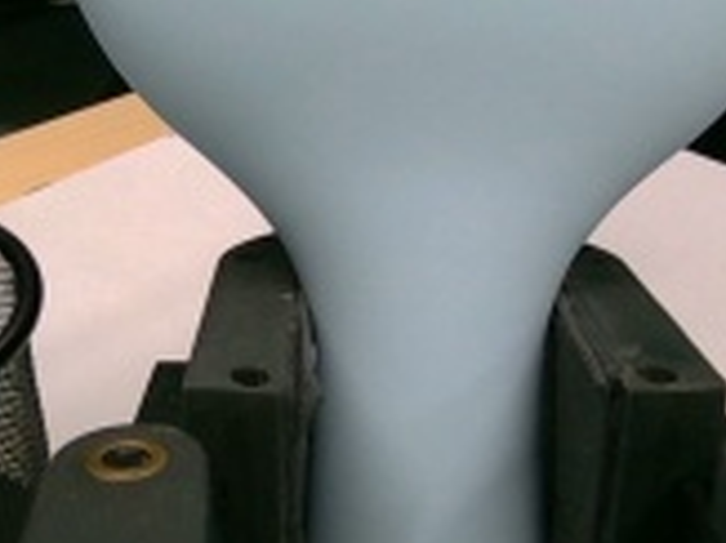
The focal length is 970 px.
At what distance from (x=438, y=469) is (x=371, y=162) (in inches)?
1.16

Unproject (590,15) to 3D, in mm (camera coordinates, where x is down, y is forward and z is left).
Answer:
(-21, 79, -18)

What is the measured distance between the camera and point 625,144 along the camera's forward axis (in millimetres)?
88

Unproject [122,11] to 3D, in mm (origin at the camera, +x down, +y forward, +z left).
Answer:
(-21, 80, 20)

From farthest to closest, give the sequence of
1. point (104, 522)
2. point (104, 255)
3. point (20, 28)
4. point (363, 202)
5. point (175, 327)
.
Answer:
point (20, 28)
point (104, 255)
point (175, 327)
point (363, 202)
point (104, 522)

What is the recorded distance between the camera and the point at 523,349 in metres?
0.093

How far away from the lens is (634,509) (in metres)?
0.082

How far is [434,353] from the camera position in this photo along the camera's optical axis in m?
0.090

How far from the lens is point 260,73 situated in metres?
0.082

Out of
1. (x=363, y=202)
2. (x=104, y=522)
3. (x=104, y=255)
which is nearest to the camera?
(x=104, y=522)

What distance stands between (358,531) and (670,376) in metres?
0.033

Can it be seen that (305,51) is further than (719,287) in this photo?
No

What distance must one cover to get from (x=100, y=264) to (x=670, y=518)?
34.2 cm

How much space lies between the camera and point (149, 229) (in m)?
0.420

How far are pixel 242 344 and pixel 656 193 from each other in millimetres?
426

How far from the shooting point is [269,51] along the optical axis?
0.080 m

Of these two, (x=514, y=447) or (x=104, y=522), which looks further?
(x=514, y=447)

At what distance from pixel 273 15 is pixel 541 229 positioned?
0.102 ft

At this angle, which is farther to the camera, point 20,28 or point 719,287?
point 20,28

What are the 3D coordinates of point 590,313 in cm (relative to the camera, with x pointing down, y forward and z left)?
(0.4, 9.3, -2.2)

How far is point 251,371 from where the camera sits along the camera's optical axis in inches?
3.19

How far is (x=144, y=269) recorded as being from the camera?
395mm
